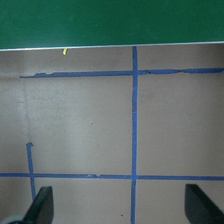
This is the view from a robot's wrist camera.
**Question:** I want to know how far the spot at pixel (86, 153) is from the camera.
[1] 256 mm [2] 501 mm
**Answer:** [2] 501 mm

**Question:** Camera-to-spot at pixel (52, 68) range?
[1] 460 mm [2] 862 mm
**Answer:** [1] 460 mm

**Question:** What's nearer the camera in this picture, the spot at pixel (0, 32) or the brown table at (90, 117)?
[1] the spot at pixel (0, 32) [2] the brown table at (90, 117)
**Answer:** [1] the spot at pixel (0, 32)

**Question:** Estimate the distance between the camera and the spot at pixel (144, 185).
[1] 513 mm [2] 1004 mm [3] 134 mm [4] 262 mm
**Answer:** [1] 513 mm

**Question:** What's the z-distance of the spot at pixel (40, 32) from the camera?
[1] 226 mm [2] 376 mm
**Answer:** [2] 376 mm

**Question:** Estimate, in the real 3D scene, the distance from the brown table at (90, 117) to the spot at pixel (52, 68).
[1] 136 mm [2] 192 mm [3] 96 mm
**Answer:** [1] 136 mm

